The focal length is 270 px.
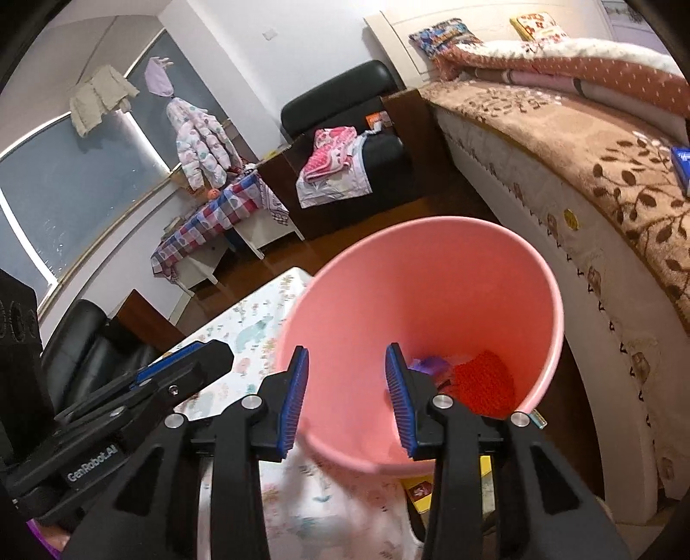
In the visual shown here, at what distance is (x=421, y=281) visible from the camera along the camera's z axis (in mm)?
280

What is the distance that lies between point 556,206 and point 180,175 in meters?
2.031

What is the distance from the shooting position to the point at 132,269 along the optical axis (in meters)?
1.573

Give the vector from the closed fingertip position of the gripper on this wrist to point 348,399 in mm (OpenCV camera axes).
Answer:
(1, 78, 115)

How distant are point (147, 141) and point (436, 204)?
2.634m

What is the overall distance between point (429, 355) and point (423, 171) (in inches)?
42.22

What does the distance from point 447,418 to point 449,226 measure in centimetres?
20.1

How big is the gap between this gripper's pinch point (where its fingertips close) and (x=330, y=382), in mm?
126

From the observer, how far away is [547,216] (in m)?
0.393

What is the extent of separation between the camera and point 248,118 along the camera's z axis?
1.576 meters

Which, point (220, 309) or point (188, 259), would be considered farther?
point (188, 259)

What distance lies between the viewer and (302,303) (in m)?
0.252

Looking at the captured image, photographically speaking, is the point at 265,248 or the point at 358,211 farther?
the point at 265,248

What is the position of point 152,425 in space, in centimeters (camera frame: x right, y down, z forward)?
(-7.5, 5.5, 7.1)

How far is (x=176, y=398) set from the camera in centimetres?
9.3

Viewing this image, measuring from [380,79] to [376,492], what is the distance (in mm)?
1823

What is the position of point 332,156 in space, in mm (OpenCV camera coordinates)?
(-63, -597, 1147)

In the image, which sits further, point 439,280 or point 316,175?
point 316,175

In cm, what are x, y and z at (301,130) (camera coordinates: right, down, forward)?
(-29.2, -101.1, 153.0)

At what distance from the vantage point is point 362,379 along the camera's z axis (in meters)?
0.283

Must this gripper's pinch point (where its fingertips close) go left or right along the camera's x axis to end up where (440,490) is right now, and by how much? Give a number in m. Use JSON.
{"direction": "right", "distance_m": 0.021}

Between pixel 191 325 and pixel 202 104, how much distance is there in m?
1.754

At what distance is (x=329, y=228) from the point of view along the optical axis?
4.819 ft

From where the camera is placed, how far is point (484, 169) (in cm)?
70.5

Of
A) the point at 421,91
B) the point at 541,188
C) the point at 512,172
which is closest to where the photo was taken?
the point at 541,188

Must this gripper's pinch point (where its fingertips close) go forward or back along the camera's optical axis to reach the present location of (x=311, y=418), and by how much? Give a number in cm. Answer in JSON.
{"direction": "forward", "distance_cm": 4.5}

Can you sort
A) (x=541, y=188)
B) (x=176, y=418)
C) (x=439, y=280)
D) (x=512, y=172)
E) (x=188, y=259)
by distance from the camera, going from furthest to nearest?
(x=188, y=259) → (x=512, y=172) → (x=541, y=188) → (x=439, y=280) → (x=176, y=418)
